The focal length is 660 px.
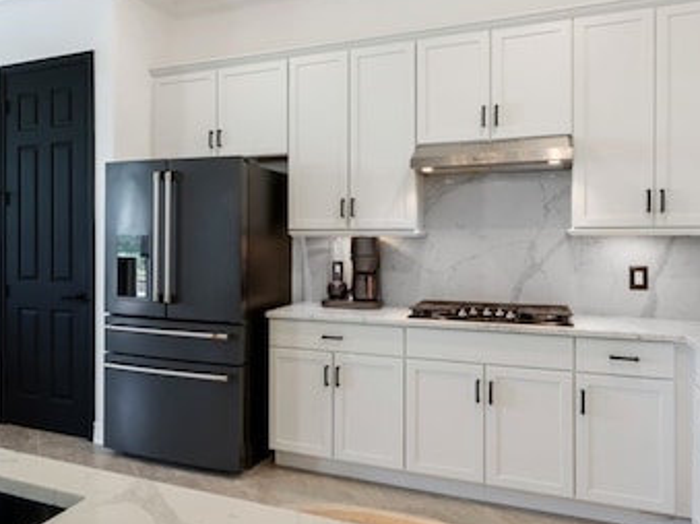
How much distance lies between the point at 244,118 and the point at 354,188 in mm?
826

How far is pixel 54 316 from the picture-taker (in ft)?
13.3

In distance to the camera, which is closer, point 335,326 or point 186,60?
point 335,326

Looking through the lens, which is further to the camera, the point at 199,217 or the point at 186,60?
the point at 186,60

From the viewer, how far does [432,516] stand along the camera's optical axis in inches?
128

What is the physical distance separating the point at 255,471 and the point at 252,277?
42.8 inches

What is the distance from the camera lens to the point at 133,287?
12.1 ft

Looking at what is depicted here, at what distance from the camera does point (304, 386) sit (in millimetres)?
3658

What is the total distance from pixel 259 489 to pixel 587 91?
2.59 meters

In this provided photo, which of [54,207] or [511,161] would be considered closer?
[511,161]

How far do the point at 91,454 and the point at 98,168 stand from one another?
1.76 metres

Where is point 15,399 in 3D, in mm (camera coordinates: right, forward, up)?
(-2257, 4158, -935)

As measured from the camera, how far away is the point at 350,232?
3837mm

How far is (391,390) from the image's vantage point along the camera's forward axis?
350 centimetres

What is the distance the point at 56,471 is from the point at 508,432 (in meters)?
2.66

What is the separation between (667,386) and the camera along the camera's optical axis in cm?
316

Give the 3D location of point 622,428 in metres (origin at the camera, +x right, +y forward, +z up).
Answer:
(1.17, 3.22, -0.73)

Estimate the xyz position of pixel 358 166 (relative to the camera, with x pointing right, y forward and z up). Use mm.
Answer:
(28, 3811, 548)

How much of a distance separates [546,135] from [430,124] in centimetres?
57

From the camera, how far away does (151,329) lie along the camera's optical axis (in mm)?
3675

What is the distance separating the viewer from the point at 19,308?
414 cm
